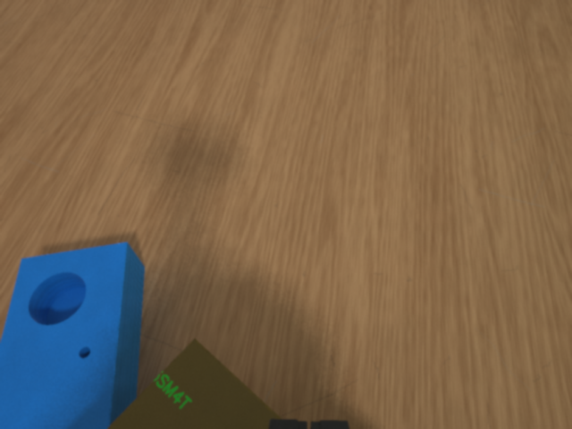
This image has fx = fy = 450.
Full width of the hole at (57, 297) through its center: 2.7 cm
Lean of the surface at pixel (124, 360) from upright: 0°
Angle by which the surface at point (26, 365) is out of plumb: 90°
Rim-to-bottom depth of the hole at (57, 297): 1.6 cm
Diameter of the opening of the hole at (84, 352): 0.5 cm
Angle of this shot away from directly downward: 36°
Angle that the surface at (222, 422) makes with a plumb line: 90°
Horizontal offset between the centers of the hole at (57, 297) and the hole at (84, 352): 3.3 cm
